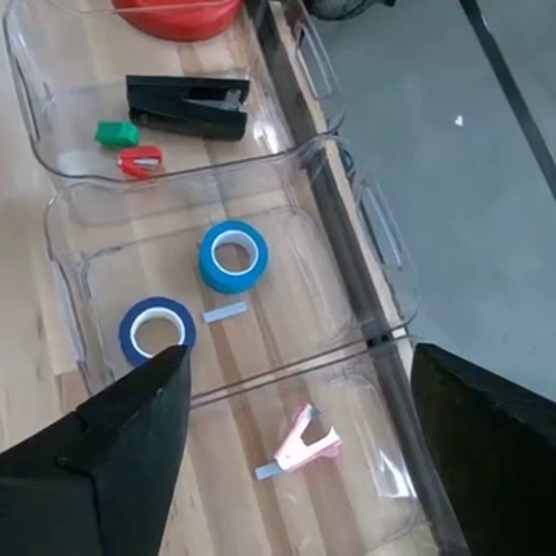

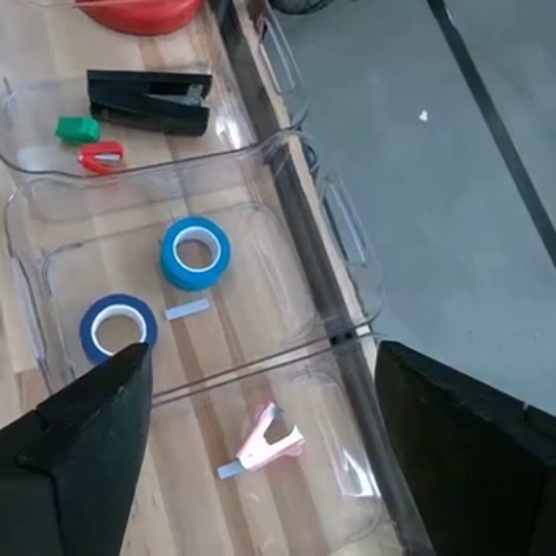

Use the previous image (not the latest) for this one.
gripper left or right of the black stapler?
Right.

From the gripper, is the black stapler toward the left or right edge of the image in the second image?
Left.

